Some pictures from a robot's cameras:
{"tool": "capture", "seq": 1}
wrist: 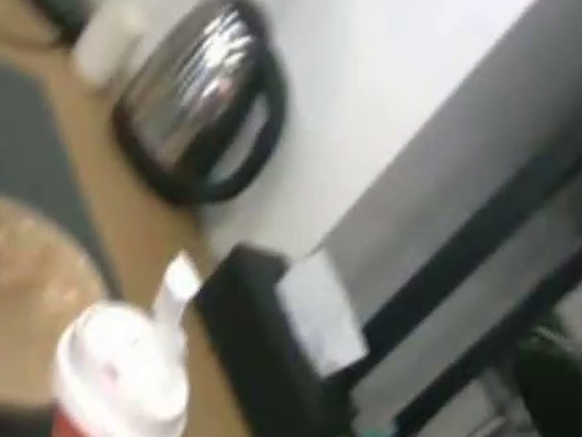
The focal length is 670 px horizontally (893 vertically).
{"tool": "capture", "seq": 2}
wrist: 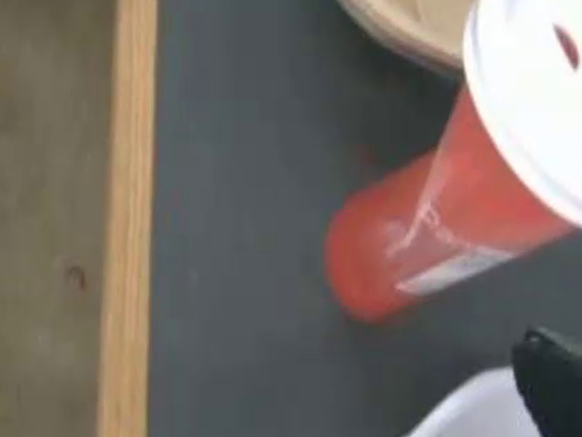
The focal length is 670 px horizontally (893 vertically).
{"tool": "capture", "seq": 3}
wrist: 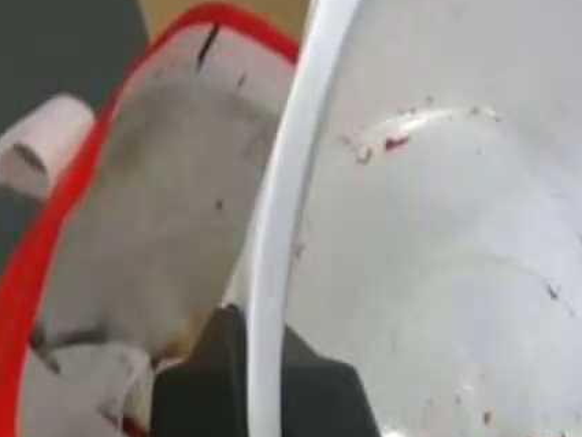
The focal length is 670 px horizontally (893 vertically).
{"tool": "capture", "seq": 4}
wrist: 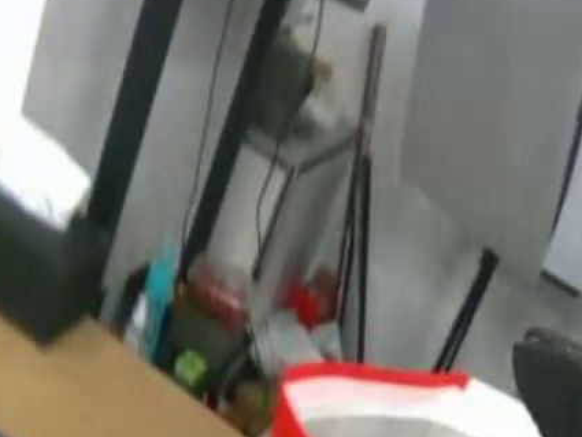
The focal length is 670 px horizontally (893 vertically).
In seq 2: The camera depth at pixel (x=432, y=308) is 41.4 cm.
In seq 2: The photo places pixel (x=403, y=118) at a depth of 43.3 cm.
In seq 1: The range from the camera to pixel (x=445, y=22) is 89.7 cm.
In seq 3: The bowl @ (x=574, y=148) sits 21.1 cm from the camera.
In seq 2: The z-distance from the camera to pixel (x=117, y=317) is 34.0 cm.
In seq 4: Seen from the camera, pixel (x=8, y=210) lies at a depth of 78.3 cm.
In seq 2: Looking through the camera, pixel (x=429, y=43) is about 35.6 cm away.
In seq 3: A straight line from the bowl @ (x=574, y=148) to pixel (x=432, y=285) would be 5.4 cm long.
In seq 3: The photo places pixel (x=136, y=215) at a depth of 32.3 cm.
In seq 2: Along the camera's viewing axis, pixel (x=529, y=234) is 24.8 cm out.
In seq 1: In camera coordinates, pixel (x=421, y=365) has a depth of 134.4 cm.
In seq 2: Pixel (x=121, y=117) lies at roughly 36.1 cm from the camera.
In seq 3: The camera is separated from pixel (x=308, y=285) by 17.9 cm.
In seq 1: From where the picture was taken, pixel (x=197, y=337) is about 85.5 cm away.
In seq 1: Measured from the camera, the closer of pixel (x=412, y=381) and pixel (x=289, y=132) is pixel (x=289, y=132).
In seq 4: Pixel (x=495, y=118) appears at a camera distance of 175.7 cm.
